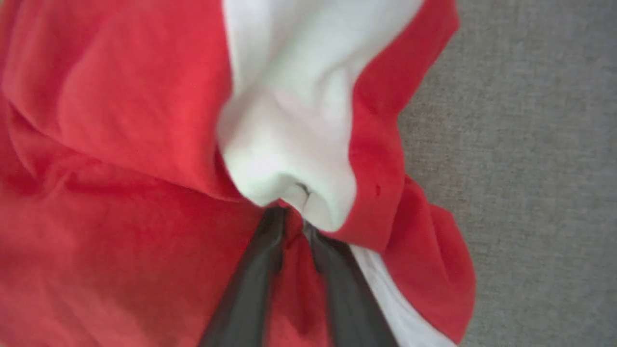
What's the straight distance from point (459, 135) over to point (511, 216)?
A) 2 centimetres
B) 3 centimetres
C) 1 centimetre
D) 4 centimetres
Answer: D) 4 centimetres
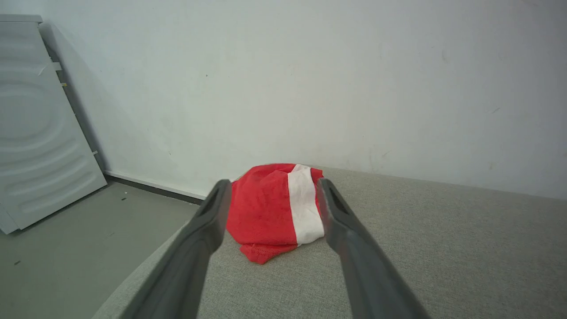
What's the straight distance from point (144, 142) over to the garment at (270, 212)?
A) 61 centimetres
B) 39 centimetres
C) 150 centimetres
D) 96 centimetres
Answer: D) 96 centimetres
